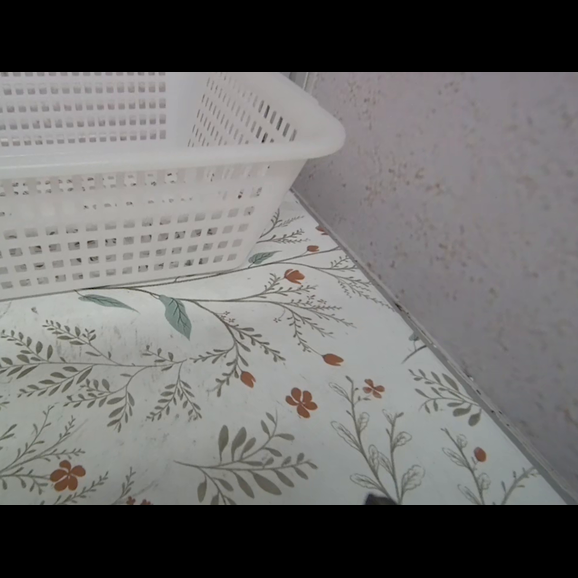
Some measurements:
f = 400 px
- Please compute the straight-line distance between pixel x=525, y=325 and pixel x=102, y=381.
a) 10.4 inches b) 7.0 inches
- a) 10.4 inches
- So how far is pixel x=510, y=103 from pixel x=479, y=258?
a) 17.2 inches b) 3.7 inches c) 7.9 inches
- b) 3.7 inches
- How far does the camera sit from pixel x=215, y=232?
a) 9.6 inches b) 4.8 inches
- a) 9.6 inches
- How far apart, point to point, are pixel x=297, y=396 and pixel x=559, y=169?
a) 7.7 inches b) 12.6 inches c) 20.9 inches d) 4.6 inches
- a) 7.7 inches
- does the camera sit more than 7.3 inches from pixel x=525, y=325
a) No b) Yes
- b) Yes
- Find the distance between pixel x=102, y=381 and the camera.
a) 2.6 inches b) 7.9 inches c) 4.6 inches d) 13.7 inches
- b) 7.9 inches
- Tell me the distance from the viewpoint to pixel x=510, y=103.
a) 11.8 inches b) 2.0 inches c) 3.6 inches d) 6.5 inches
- a) 11.8 inches
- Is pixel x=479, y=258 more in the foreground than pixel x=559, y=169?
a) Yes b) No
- b) No
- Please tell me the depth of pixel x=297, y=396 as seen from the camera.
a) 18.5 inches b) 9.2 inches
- b) 9.2 inches
